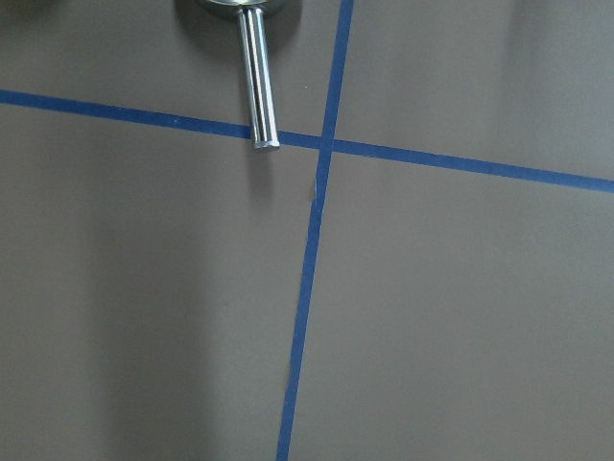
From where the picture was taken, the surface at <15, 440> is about thirty-five centimetres away.
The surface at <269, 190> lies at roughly thirty-five centimetres from the camera.
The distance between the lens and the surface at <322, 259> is thirty-six centimetres.
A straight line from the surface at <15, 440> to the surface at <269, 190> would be twenty-nine centimetres long.
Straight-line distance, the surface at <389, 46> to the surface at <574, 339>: twenty-nine centimetres.
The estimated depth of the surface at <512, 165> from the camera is thirty-seven centimetres.
